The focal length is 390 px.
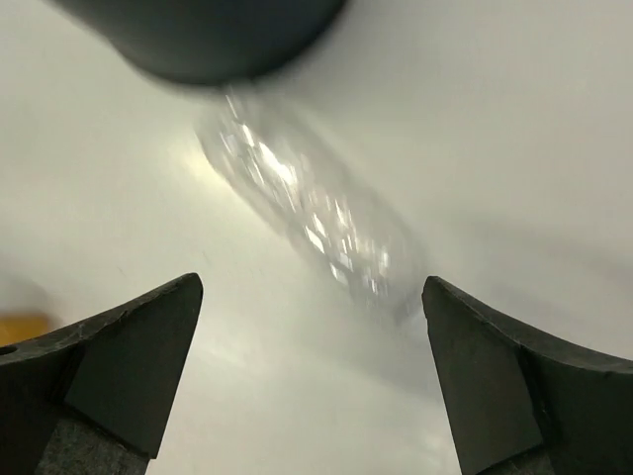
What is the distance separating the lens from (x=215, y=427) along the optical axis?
0.315 metres

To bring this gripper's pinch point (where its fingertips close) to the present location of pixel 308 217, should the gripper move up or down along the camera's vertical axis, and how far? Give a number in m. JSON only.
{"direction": "up", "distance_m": 0.032}

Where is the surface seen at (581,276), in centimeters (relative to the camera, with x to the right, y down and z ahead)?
(18.4, 3.0, 27.6)

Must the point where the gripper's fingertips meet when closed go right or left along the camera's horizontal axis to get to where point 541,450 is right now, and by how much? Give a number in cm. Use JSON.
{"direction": "right", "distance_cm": 4.5}

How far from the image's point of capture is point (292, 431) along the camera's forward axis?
0.308 metres

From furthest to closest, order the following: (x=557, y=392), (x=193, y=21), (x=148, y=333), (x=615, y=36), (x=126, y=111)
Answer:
1. (x=126, y=111)
2. (x=615, y=36)
3. (x=193, y=21)
4. (x=148, y=333)
5. (x=557, y=392)

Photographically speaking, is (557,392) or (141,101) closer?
(557,392)

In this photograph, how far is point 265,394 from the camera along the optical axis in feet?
1.011

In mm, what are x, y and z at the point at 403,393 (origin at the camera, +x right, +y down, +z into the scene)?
(59, 121, 296)

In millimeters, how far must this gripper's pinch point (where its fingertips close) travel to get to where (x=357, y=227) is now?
148

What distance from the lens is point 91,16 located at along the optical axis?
0.220 metres

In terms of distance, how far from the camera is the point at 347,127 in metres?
0.289

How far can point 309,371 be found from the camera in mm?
303

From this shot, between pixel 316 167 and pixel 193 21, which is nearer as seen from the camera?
pixel 193 21

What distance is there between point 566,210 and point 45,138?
410 millimetres

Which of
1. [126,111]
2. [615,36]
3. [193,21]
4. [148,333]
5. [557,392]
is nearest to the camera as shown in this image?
[557,392]

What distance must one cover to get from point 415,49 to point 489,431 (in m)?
0.264

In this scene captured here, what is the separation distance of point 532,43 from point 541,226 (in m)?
0.129

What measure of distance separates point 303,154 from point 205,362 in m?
0.183

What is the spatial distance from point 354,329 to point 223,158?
0.166 meters

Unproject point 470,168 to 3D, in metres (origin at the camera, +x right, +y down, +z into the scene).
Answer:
(0.105, -0.048, 0.281)

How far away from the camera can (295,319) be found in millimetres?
302

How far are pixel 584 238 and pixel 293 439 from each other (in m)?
0.267

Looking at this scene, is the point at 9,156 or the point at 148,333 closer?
the point at 148,333

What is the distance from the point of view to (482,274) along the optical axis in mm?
284

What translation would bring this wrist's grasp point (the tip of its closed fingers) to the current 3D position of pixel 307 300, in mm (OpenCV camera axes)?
(-8, 31, 151)

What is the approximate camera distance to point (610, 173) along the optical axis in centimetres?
27.0
